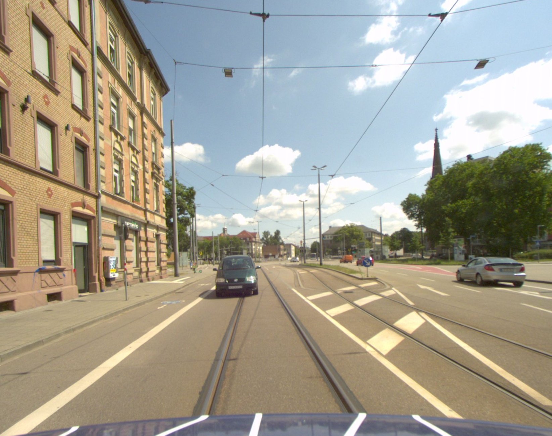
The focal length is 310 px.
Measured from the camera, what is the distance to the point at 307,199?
221 ft

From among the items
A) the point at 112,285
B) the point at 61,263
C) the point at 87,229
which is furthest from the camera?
the point at 112,285

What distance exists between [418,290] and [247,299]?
7716mm

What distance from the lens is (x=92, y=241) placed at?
13437mm

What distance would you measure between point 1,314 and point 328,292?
11.4 metres

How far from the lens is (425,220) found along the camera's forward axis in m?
68.2

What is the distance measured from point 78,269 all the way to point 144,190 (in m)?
9.39

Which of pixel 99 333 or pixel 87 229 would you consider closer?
pixel 99 333

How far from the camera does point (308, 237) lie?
67170mm

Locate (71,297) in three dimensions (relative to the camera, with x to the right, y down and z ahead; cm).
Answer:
(-799, 310, 1116)

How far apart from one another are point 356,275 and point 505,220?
148ft

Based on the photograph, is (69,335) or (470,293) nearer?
(69,335)

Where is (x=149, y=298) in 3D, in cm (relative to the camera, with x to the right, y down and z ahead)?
(-557, 351, 1273)

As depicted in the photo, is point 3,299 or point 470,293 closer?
point 3,299

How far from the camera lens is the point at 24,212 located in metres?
9.38

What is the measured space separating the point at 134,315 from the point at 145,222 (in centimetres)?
1143

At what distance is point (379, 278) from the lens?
806 inches

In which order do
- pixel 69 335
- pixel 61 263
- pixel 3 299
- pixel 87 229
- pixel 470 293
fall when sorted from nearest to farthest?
pixel 69 335
pixel 3 299
pixel 61 263
pixel 470 293
pixel 87 229

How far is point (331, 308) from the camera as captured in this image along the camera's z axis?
9147 millimetres

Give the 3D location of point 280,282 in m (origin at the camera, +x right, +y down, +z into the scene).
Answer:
(0.22, 4.07, 18.65)

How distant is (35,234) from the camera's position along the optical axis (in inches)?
383

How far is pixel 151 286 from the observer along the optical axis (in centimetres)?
1703

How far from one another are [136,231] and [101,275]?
5433 mm
